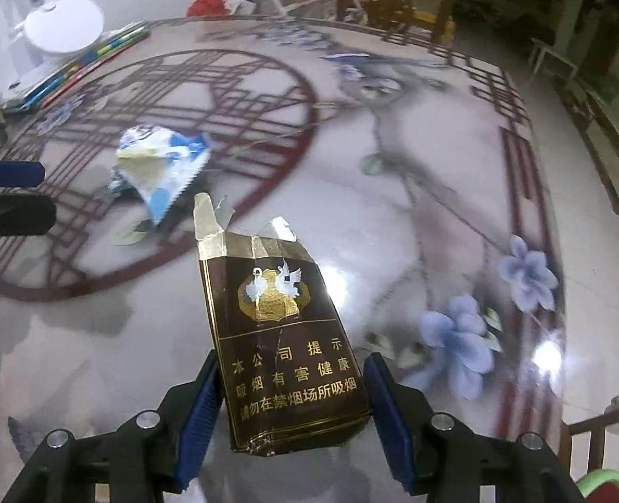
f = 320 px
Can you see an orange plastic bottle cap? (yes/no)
No
